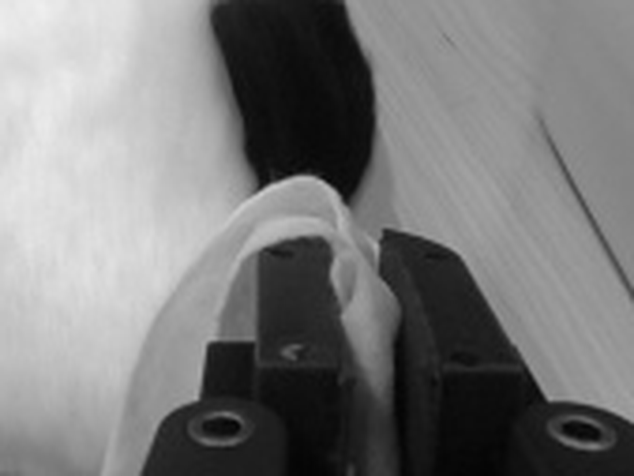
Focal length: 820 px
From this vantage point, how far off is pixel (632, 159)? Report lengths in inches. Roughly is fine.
roughly 12 inches
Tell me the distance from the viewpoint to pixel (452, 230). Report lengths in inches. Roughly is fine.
roughly 14 inches
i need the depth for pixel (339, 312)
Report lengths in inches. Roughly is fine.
roughly 4 inches
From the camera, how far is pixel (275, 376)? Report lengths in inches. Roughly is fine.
roughly 3 inches
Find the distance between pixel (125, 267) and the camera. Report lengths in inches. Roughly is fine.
roughly 6 inches
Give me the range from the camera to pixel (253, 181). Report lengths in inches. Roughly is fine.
roughly 6 inches
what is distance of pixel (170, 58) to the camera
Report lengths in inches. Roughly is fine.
roughly 6 inches
